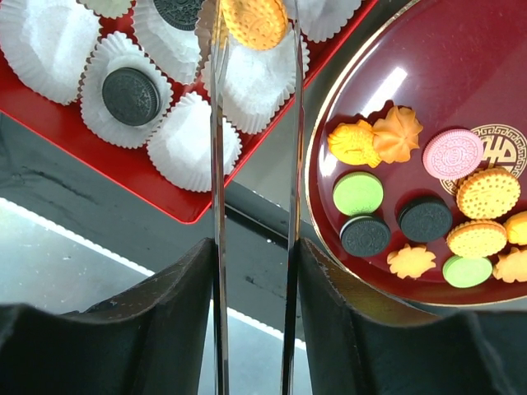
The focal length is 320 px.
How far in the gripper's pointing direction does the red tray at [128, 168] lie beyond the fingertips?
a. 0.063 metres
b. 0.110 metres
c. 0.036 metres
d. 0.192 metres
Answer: b.
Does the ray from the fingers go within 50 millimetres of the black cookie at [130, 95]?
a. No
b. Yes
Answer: a.
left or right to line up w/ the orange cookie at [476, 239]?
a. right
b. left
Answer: a.
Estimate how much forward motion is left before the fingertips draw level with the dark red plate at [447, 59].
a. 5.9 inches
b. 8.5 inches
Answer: a.
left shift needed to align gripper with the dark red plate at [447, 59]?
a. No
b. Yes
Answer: a.
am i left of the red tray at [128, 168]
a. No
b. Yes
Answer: a.
